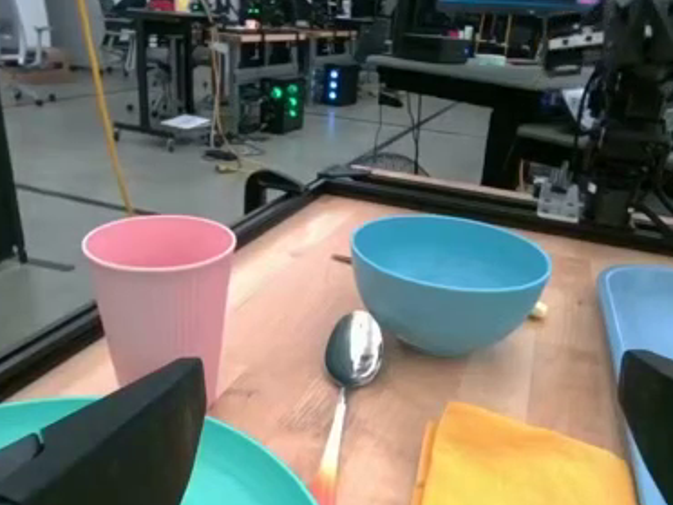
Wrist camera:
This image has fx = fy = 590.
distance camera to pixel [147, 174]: 3965mm
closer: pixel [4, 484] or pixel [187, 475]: pixel [4, 484]
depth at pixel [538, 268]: 443mm
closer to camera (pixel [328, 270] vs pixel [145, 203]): pixel [328, 270]
